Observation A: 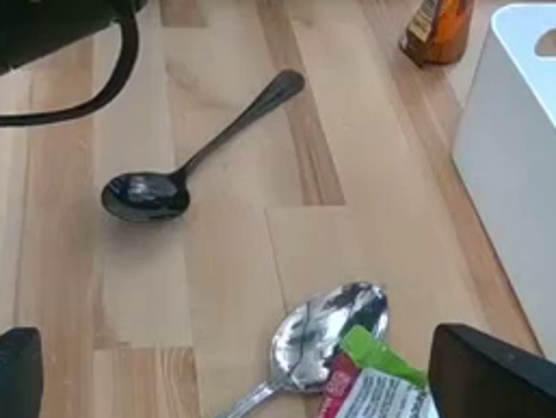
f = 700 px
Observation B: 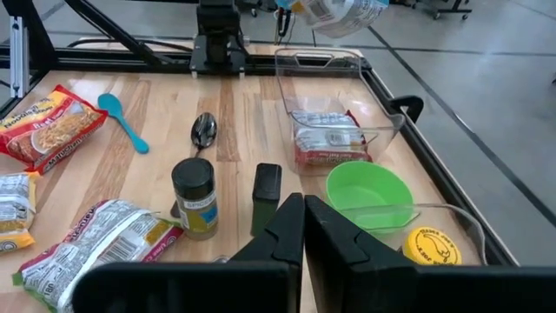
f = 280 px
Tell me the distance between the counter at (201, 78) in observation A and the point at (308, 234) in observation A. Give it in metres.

about 0.130 metres

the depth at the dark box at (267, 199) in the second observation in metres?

about 0.315 metres

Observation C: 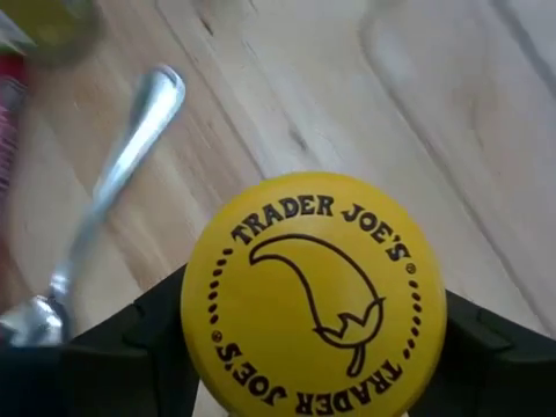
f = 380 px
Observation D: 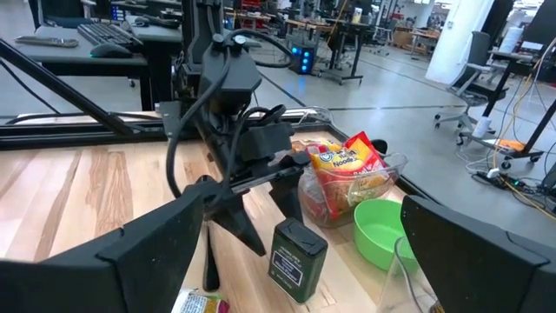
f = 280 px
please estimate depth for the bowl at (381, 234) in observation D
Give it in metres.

about 0.442 metres

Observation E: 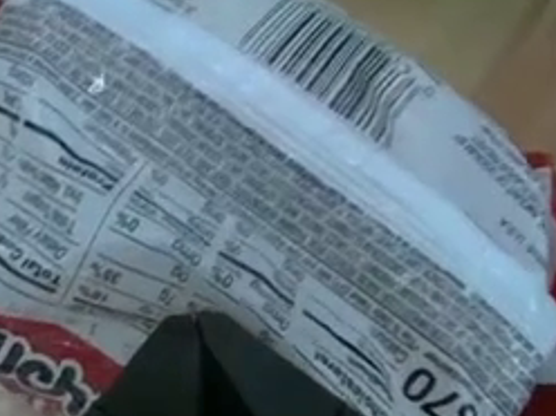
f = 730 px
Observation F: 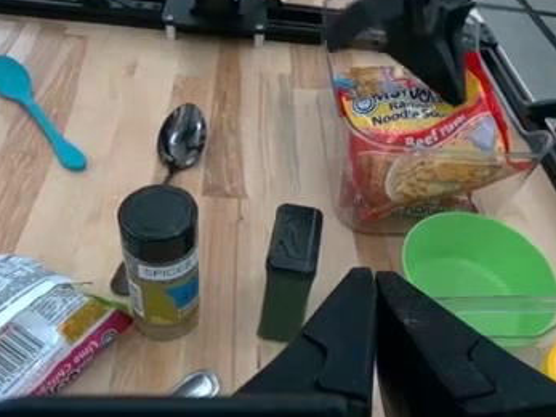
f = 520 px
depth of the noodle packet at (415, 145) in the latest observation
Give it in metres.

about 0.406 metres

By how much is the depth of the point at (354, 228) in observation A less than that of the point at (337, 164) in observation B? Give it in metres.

0.088 metres

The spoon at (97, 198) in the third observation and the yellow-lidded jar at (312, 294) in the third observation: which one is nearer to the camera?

the yellow-lidded jar

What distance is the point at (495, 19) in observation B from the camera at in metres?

about 4.408 metres

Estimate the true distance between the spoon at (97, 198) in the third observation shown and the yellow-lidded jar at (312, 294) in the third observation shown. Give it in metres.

about 0.144 metres

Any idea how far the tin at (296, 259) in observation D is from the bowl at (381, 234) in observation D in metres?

about 0.198 metres

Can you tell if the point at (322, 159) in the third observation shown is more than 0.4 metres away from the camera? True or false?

false

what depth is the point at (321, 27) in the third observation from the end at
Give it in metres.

about 4.829 metres

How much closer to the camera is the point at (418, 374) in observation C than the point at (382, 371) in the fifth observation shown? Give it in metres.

0.045 metres

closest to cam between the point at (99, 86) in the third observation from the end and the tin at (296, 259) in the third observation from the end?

the tin at (296, 259) in the third observation from the end

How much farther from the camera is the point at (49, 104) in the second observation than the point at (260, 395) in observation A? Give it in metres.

0.159 metres

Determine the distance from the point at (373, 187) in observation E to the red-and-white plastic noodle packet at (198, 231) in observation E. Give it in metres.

about 0.029 metres

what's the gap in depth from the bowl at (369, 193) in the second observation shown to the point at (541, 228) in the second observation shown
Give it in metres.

about 1.135 metres

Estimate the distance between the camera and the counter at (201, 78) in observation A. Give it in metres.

about 0.426 metres

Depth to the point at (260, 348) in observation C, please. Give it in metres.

about 0.067 metres

